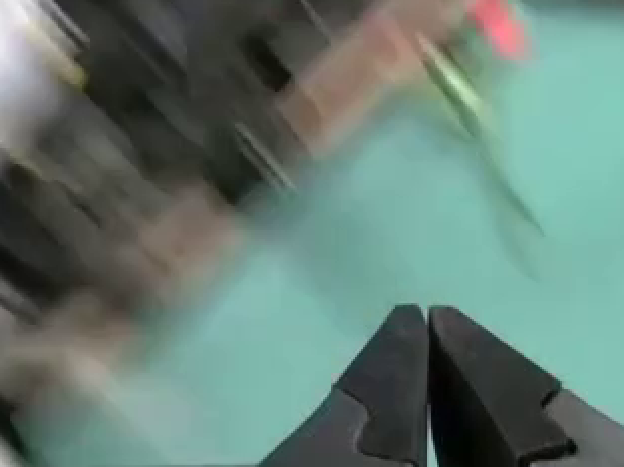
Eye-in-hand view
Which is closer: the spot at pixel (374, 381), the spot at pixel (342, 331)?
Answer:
spot at pixel (374, 381)
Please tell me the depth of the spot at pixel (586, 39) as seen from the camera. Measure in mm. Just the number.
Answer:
492
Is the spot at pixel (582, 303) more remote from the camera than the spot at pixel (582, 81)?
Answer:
No
